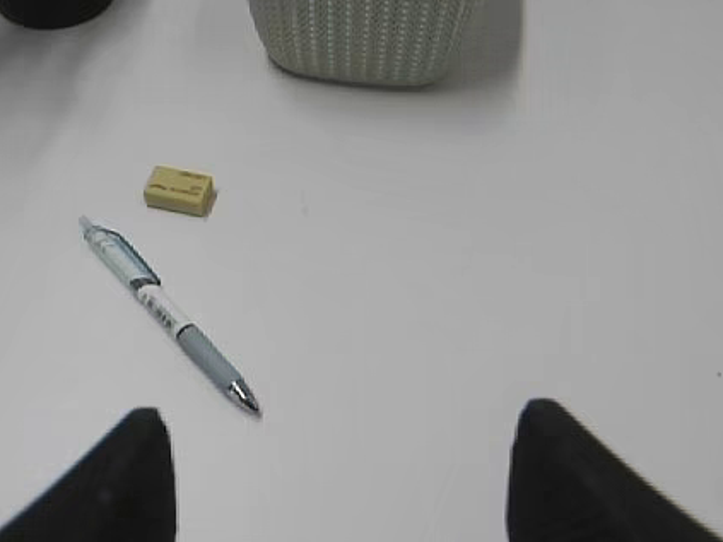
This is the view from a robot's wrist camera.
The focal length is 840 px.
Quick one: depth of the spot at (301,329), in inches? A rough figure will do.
Approximately 16 inches.
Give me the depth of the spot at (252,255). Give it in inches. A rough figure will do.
Approximately 17 inches.
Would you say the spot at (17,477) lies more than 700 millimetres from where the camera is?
No.
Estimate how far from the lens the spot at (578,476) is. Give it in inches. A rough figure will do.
Approximately 4 inches.
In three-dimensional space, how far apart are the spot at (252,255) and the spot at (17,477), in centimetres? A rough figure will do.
Approximately 15 centimetres.
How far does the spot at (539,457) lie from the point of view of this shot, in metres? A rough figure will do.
Approximately 0.10 metres.
